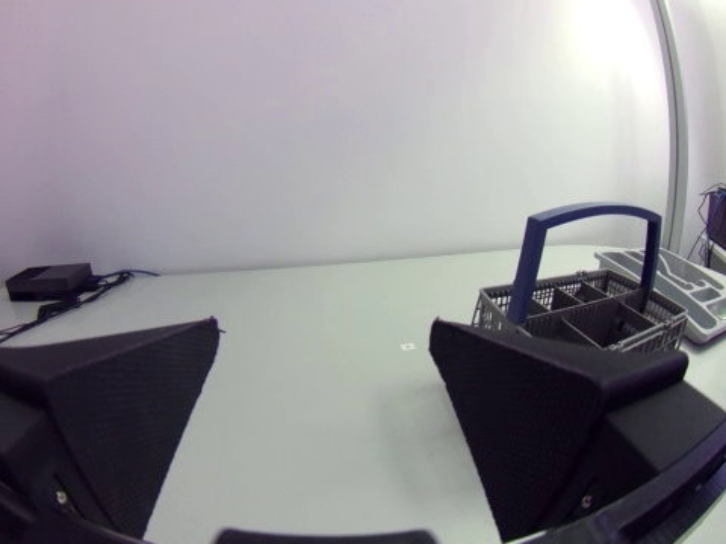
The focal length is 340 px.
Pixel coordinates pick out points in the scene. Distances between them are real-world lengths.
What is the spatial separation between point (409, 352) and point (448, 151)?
533 millimetres

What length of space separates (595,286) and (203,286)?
27.71 inches

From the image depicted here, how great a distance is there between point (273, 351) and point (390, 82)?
0.619 metres

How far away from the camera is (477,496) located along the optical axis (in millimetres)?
231

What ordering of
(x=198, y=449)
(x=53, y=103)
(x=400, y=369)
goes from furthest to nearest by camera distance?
(x=53, y=103)
(x=400, y=369)
(x=198, y=449)

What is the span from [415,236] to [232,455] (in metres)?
0.665

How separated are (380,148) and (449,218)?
24.8 centimetres

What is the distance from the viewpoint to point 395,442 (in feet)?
0.986

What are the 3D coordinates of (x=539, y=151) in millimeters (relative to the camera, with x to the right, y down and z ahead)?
(498, -319, 822)

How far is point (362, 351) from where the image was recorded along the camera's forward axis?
1.497 ft

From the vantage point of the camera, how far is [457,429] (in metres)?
0.312

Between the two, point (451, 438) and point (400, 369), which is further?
point (400, 369)

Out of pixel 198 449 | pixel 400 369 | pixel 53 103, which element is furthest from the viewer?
pixel 53 103

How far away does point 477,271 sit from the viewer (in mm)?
730

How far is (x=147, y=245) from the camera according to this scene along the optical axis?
70.9 centimetres

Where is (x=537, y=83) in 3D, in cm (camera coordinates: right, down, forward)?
(49.8, -49.9, 75.2)

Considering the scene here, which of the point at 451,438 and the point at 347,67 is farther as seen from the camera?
the point at 347,67

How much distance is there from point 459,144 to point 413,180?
0.150m

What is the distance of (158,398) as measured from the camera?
6.4 centimetres

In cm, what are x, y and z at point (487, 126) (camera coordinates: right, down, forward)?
(32.4, -35.9, 77.0)

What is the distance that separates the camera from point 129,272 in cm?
69.8

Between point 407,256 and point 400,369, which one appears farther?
point 407,256

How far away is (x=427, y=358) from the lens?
1.427ft
